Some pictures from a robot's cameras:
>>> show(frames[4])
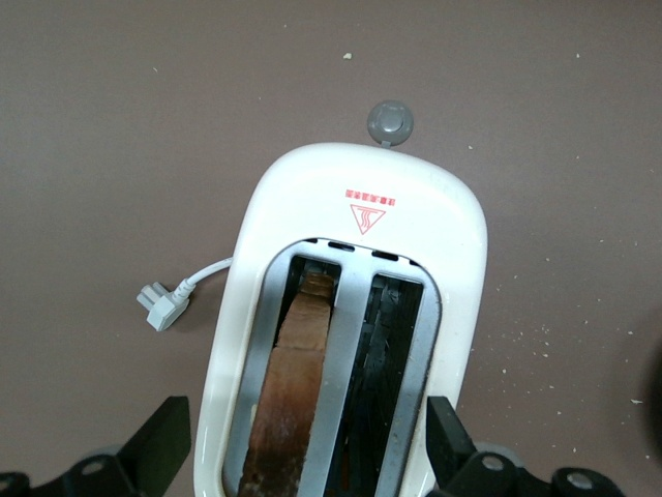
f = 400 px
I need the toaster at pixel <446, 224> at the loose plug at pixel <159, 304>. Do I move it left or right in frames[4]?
left
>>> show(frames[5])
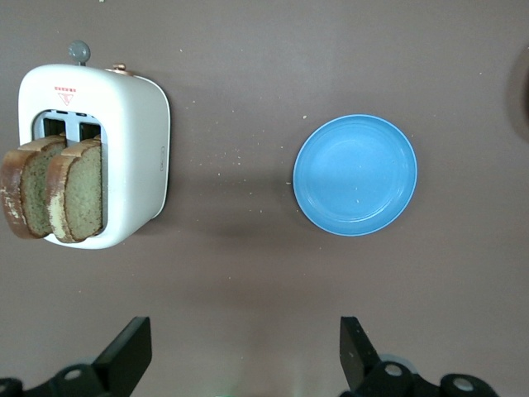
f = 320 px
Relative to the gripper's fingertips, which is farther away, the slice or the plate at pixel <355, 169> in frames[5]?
the plate
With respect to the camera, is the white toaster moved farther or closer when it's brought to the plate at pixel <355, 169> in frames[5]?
farther
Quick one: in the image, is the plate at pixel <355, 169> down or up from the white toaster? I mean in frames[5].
down
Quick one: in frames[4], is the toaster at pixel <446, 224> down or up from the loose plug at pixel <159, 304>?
up
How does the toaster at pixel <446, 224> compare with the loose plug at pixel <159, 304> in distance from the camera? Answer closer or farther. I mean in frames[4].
closer
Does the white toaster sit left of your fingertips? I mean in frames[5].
yes
